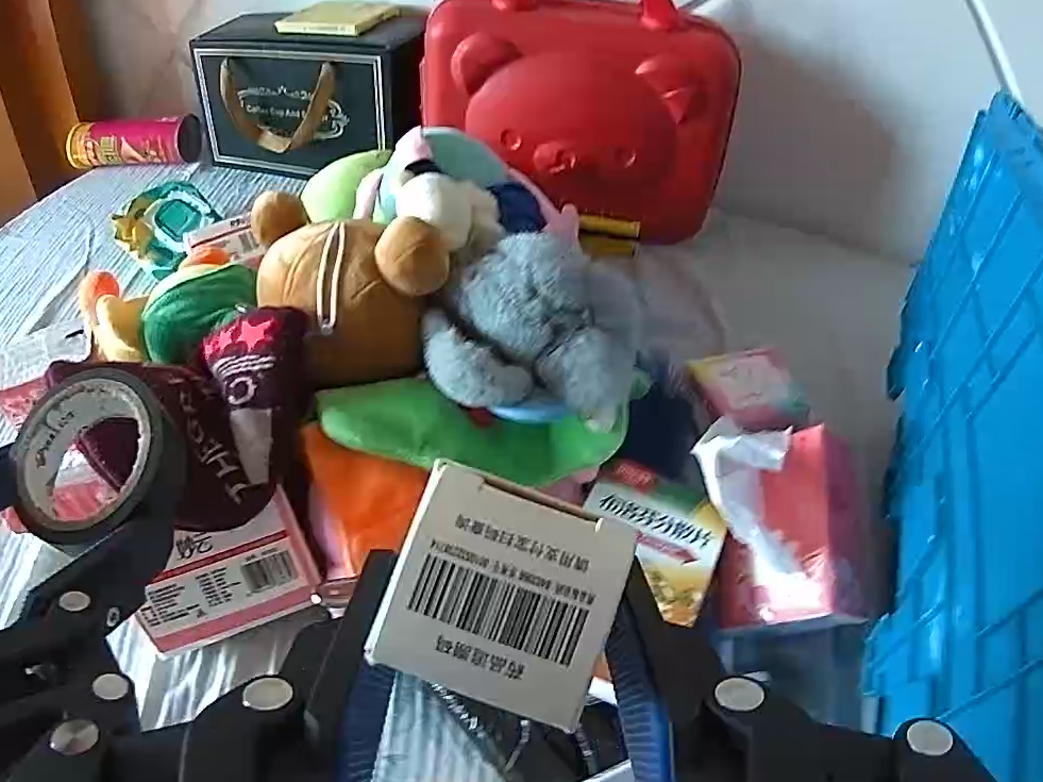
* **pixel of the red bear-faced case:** (583, 99)
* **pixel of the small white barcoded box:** (498, 599)
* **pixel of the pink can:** (131, 144)
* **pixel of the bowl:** Not visible
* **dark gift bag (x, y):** (296, 99)
